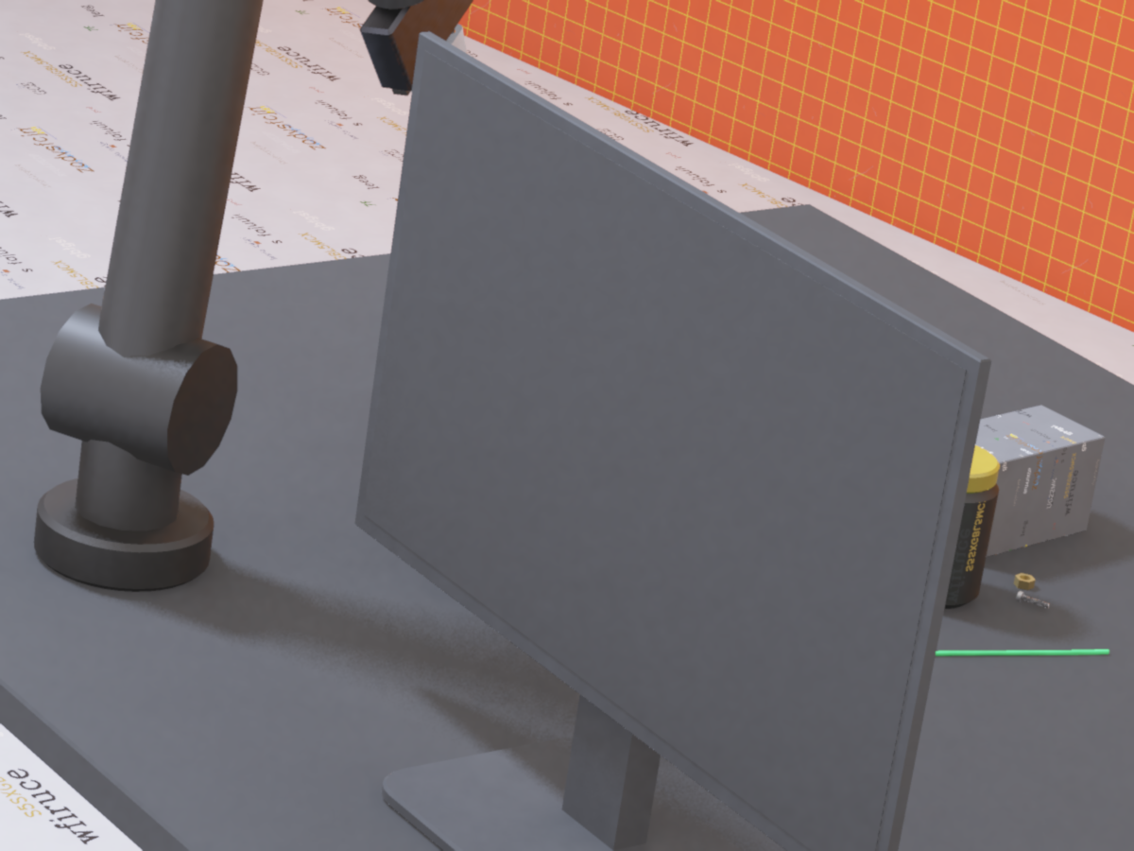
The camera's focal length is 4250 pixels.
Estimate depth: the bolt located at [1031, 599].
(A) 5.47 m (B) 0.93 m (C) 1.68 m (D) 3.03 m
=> D
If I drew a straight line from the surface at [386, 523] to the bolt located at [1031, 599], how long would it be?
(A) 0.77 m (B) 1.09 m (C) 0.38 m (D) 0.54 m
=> D
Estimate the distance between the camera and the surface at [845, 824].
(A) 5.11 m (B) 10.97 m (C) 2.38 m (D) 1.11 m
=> C
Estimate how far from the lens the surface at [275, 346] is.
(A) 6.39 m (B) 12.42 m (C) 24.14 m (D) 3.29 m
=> D
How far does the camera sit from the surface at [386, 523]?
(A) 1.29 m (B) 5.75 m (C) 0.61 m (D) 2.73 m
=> D
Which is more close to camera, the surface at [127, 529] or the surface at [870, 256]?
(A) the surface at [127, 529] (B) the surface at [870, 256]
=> A
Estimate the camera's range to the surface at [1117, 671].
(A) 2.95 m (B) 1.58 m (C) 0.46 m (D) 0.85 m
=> A
